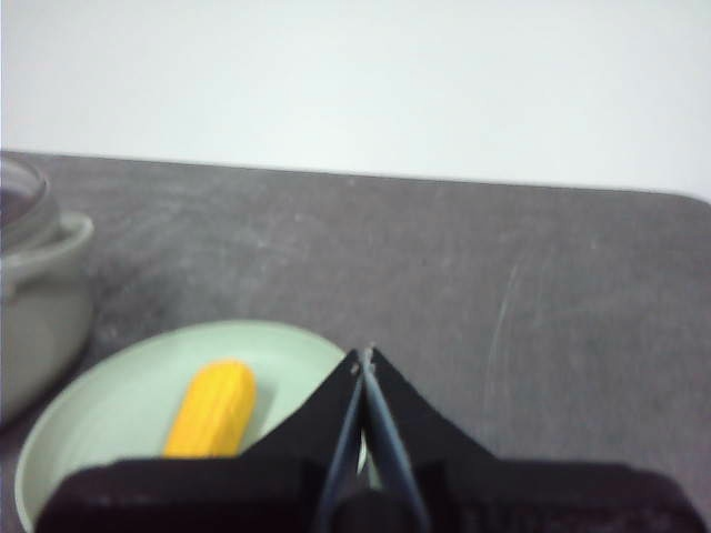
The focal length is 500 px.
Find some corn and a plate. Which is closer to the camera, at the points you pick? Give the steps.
Corn: at (213, 408), depth ≈ 29.5 cm
Plate: at (112, 401), depth ≈ 34.0 cm
Compare the depths: 29.5 < 34.0
Answer: corn
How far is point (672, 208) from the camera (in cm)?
67.2
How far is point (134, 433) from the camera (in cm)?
32.3
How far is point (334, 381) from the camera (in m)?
0.11
